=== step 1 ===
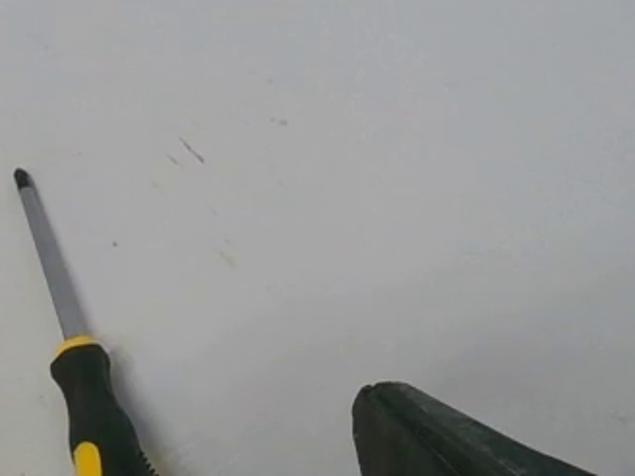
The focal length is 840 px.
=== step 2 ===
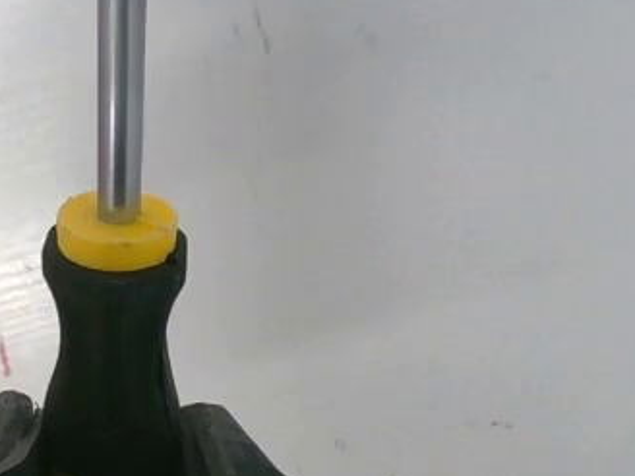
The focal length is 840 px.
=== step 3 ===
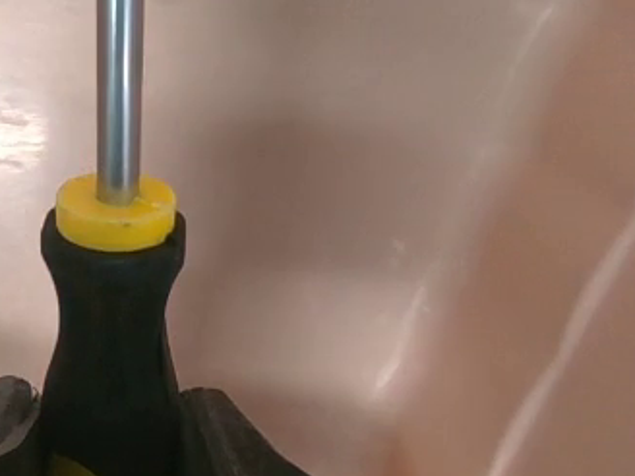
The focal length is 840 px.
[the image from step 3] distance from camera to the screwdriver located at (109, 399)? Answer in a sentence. The distance between the lens and the screwdriver located at (109, 399) is 11.1 cm.
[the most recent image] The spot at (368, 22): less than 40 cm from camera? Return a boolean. True
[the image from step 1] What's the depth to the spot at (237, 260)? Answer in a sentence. From where the picture was taken, the spot at (237, 260) is about 28.7 cm away.
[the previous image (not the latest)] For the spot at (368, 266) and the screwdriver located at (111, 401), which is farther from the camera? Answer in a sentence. Between the spot at (368, 266) and the screwdriver located at (111, 401), the one lying at greater depth is the spot at (368, 266).
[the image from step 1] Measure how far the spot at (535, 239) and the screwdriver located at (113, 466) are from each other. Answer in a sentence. In the real scene, the spot at (535, 239) and the screwdriver located at (113, 466) are separated by 14.6 cm, point to point.
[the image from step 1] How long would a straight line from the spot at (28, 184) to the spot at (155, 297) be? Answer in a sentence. The real-world distance between the spot at (28, 184) and the spot at (155, 297) is approximately 7.9 cm.
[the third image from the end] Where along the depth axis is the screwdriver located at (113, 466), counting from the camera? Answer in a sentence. The screwdriver located at (113, 466) has a depth from the camera of 22.8 cm.
